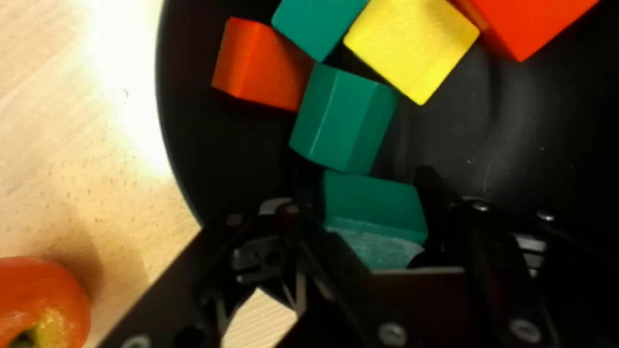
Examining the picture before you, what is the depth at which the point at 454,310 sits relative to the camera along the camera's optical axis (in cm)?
8.2

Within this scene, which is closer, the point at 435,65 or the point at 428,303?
the point at 428,303

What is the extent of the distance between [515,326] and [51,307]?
8.56 inches

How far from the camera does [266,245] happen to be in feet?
0.37

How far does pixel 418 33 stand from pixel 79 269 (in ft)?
0.79

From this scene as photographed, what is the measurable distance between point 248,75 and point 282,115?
0.04 m

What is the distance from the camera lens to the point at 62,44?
0.19m

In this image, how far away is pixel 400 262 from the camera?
0.435ft

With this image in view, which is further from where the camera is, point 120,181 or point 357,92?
point 120,181

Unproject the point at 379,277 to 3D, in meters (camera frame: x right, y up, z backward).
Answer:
(0.017, -0.026, -0.089)

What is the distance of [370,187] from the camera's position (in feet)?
0.48

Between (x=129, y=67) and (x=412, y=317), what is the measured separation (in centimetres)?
18.4

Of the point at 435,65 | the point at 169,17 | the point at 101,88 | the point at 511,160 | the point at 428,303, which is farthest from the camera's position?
the point at 101,88

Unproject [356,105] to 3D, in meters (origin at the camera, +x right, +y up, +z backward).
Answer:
(0.018, 0.028, -0.143)

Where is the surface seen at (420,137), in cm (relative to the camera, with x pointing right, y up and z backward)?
(5.4, 1.9, -17.4)

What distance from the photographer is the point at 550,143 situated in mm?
163

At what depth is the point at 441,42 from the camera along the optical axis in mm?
134

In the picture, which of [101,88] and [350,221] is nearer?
[350,221]

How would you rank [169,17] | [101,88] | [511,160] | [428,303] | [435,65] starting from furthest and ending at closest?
1. [101,88]
2. [511,160]
3. [435,65]
4. [169,17]
5. [428,303]

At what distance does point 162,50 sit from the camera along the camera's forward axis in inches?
4.67

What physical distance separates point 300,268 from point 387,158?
0.10 m

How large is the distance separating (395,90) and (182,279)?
0.11 meters

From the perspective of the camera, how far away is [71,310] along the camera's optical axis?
0.647 feet
